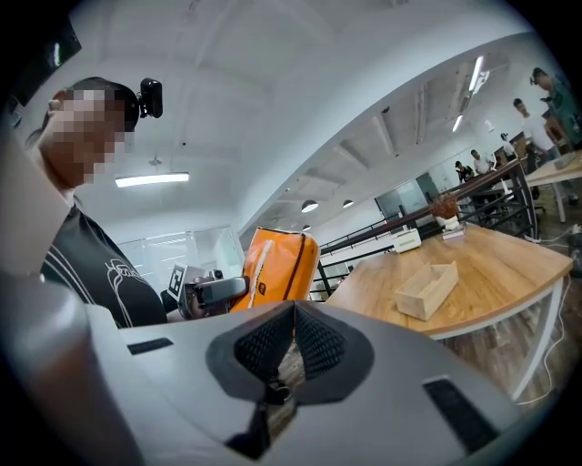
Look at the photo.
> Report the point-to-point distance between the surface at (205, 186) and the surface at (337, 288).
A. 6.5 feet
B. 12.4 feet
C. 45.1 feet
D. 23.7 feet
B
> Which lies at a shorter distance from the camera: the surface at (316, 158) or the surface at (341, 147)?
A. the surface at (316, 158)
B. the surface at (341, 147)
A
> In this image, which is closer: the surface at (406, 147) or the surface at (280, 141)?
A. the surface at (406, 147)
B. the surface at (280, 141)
B
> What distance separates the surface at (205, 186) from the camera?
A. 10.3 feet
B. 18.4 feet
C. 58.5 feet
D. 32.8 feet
A
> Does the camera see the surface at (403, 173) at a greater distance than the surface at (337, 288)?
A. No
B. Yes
B
